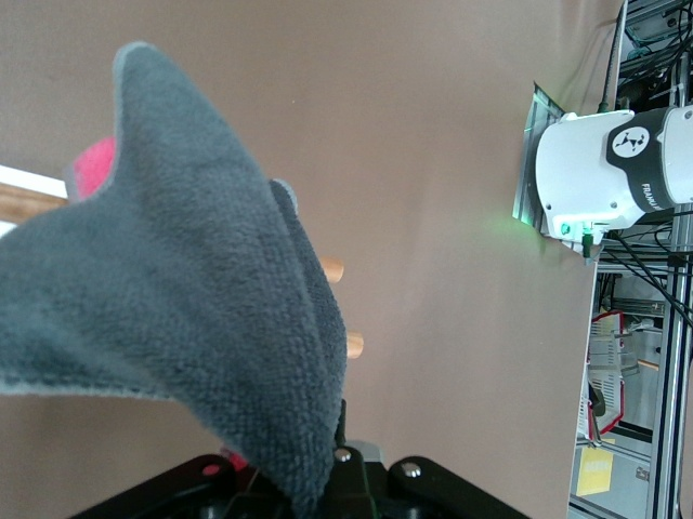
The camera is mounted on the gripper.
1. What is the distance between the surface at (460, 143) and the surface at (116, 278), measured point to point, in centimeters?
Estimated: 42.7 cm.
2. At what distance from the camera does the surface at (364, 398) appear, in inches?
About 15.2 in from the camera.
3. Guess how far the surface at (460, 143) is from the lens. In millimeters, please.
471 mm from the camera.
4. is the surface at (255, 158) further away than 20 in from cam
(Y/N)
N
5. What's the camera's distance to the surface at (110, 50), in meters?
0.259 m or so.
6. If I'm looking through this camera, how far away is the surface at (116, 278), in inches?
That's 4.5 in.
